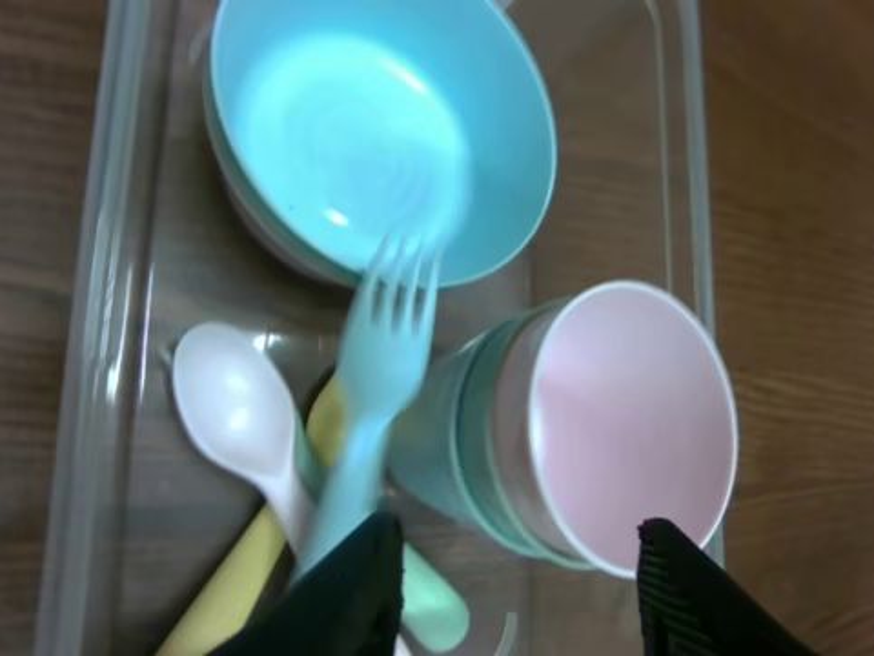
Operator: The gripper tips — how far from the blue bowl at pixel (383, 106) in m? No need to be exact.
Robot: 0.19 m
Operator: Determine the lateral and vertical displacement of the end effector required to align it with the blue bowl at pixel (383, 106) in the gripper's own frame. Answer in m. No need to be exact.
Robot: 0.06 m to the left and 0.05 m up
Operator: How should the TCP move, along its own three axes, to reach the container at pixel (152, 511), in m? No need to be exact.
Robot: 0.12 m to the left, 0.07 m down and 0.08 m forward
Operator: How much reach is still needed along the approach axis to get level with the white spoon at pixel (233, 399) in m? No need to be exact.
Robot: 0.09 m
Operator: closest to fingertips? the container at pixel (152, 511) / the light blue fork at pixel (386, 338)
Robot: The light blue fork
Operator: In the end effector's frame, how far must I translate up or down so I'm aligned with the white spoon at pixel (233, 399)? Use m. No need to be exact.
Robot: 0.04 m down
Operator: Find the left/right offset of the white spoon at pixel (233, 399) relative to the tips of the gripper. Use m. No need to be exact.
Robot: 0.10 m to the left
